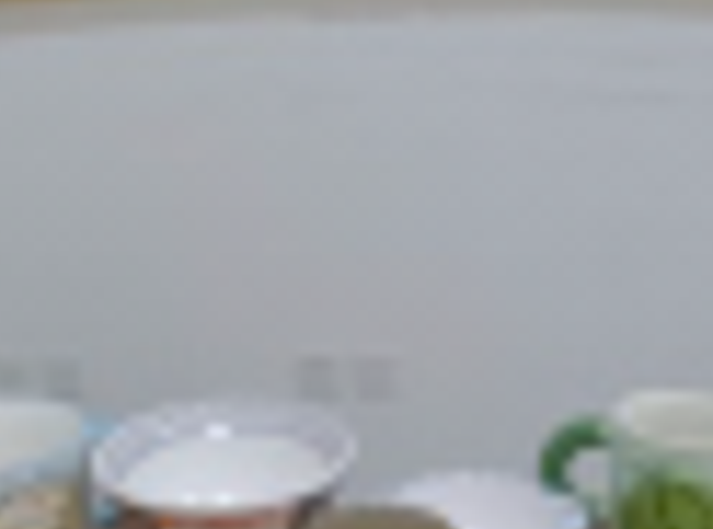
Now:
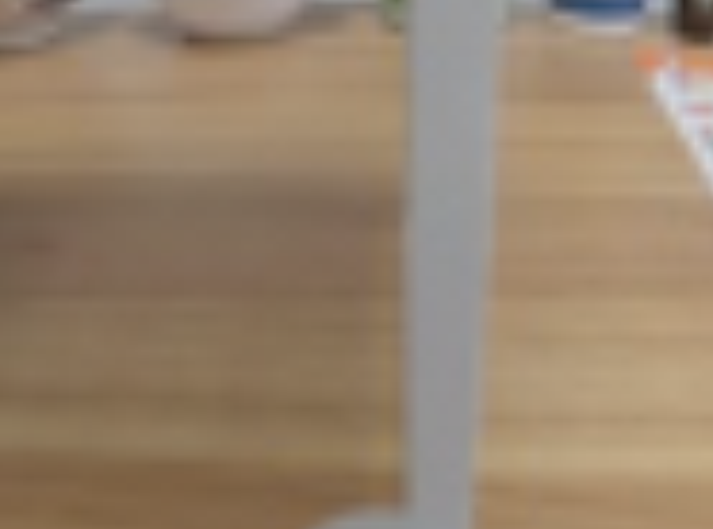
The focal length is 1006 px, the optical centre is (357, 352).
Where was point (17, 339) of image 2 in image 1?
out of view
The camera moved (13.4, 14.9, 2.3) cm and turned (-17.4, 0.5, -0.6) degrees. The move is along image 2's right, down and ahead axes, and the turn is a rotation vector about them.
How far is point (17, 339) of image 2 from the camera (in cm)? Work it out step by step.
Same point in image 1: out of view, so can't triangulate
Depth ≈ 32.1 cm
